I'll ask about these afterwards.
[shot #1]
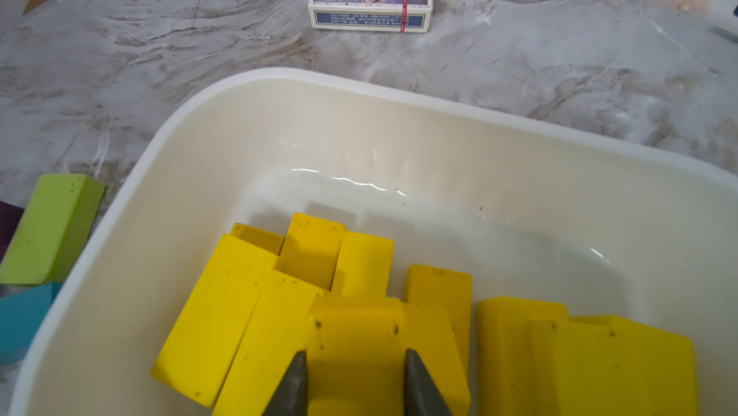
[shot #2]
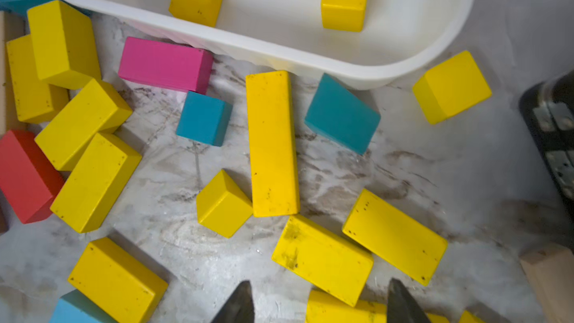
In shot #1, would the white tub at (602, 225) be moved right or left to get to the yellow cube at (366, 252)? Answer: left
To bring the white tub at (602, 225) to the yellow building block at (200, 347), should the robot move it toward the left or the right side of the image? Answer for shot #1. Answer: left
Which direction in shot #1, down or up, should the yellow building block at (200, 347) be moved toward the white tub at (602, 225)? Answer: up
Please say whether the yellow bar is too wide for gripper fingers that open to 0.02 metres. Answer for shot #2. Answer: yes
